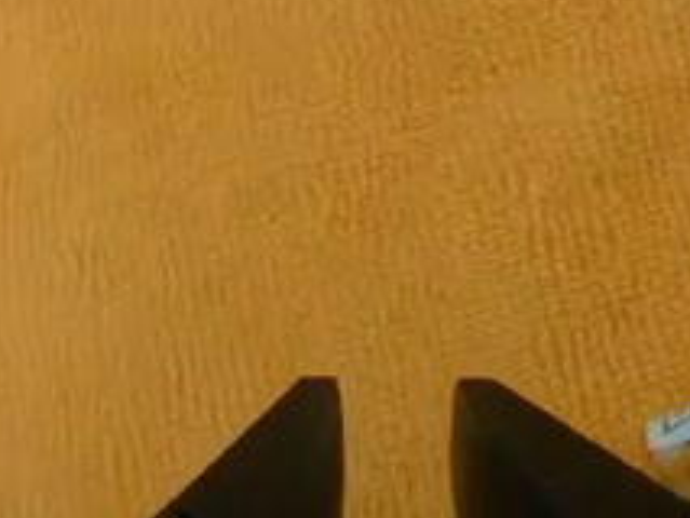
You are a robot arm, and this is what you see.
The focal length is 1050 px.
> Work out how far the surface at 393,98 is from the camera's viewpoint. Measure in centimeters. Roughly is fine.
15 cm
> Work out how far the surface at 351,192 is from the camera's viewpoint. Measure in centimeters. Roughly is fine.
15 cm
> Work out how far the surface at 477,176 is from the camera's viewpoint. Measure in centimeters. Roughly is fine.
15 cm
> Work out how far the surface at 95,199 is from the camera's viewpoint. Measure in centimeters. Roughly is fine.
16 cm
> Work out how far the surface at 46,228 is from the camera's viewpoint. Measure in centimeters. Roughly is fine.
16 cm
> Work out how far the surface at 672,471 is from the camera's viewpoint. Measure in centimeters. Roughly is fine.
14 cm
